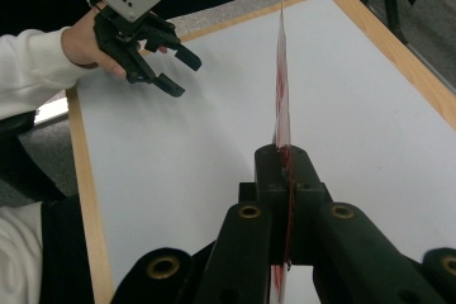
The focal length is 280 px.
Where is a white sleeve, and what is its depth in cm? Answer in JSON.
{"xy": [31, 70], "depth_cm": 39.2}
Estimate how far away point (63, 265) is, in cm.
43.5
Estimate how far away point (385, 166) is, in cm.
37.8
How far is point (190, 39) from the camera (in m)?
0.500
